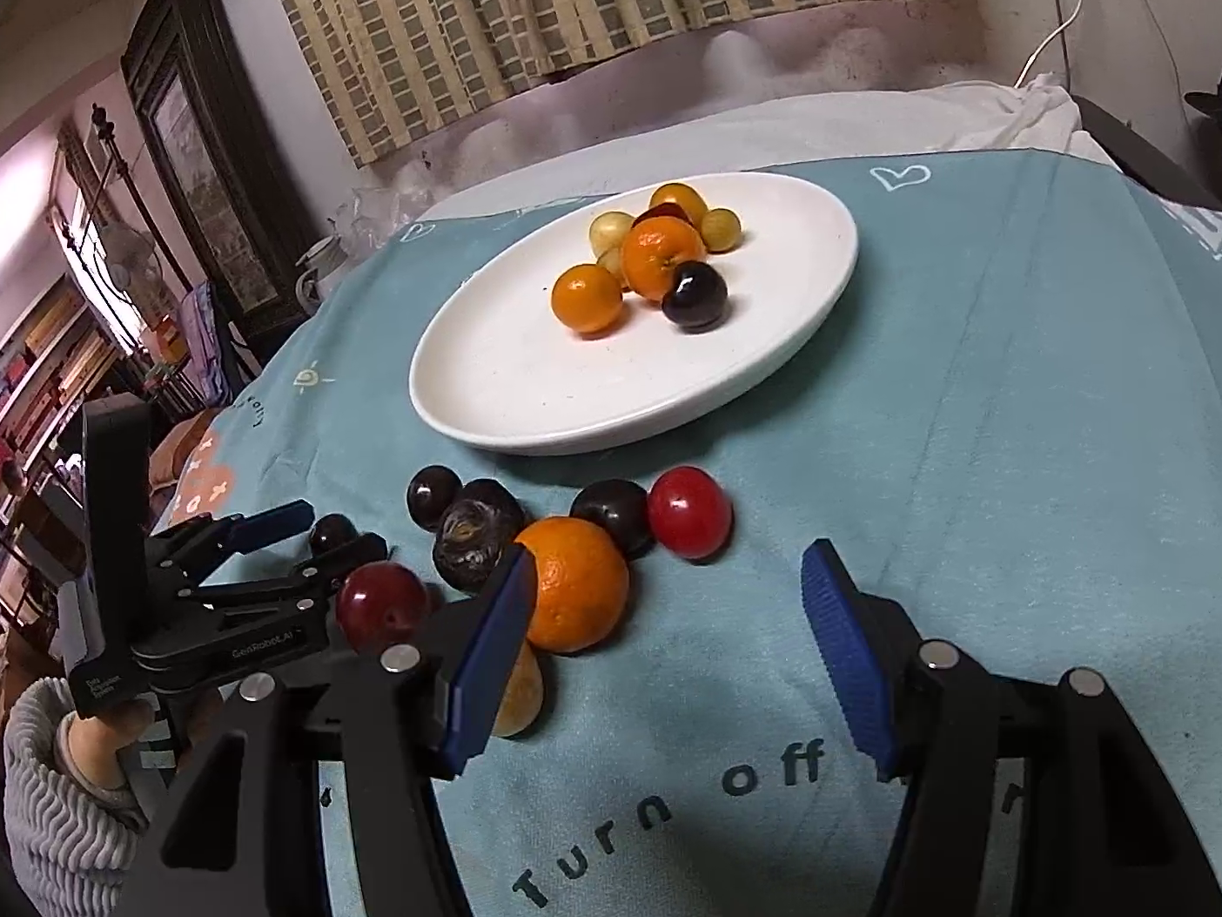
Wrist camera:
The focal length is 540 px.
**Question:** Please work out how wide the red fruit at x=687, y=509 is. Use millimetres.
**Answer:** 30 mm

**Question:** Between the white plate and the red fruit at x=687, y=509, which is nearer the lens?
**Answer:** the red fruit

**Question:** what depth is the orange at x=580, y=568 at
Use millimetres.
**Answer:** 156 mm

